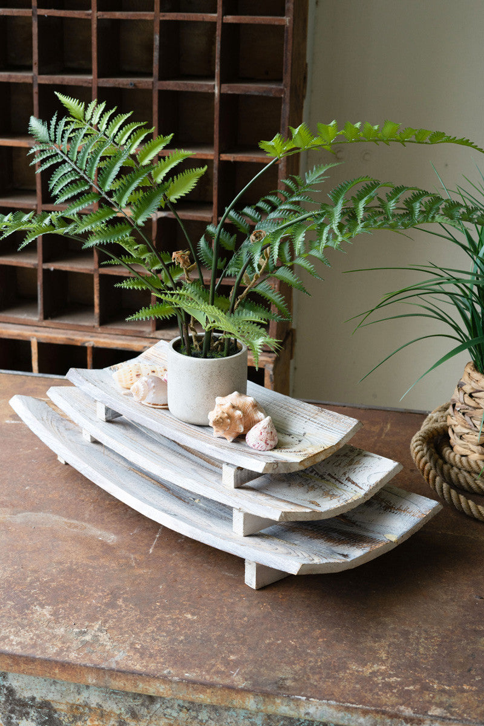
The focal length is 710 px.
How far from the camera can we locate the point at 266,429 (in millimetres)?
1161

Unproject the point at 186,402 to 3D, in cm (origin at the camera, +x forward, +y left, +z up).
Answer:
(126, 10, -7)

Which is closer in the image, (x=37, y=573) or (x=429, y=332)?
(x=37, y=573)

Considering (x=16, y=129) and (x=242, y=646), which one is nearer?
(x=242, y=646)

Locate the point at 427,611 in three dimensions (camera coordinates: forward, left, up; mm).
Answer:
(1105, -291, -389)

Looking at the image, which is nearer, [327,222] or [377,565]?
[377,565]

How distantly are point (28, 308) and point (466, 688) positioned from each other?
6.62 ft

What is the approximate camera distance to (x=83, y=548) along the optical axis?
4.06 feet

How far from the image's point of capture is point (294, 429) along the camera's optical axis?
4.09ft

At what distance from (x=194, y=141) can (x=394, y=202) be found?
1.40 meters

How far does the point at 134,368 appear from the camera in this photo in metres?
1.42

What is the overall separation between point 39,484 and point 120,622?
0.46 m

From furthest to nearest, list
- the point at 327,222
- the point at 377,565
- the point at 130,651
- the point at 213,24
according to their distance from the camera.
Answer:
the point at 213,24 → the point at 327,222 → the point at 377,565 → the point at 130,651

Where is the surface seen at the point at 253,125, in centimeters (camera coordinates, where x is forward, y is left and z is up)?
(237, -4, 80)

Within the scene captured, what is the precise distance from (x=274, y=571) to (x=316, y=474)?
0.18 m

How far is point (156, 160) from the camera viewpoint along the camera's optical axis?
2184mm

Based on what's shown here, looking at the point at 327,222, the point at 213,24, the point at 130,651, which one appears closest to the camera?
the point at 130,651

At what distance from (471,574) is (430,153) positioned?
1621mm

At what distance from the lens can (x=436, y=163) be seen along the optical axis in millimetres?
2396

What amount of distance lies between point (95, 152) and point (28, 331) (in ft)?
4.13

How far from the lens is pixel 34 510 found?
4.42 ft

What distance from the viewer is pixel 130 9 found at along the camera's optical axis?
2.34m

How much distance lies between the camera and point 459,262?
250 centimetres
